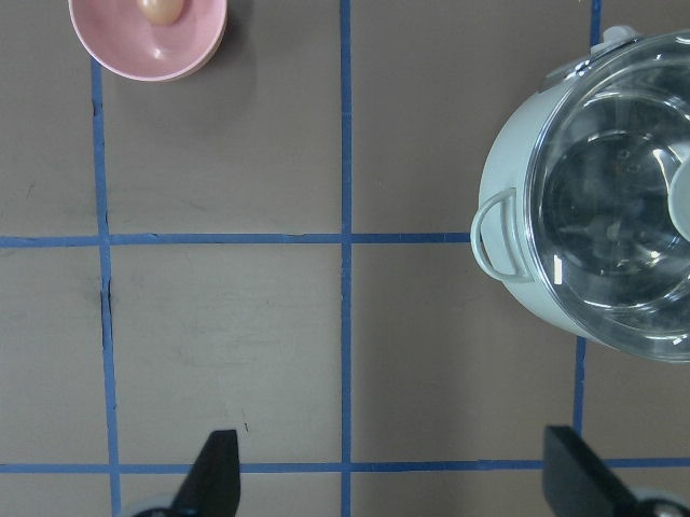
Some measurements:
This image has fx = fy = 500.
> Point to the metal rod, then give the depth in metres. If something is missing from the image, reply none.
none
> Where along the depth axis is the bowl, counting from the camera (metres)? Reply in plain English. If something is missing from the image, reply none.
The bowl sits about 0.47 meters away.
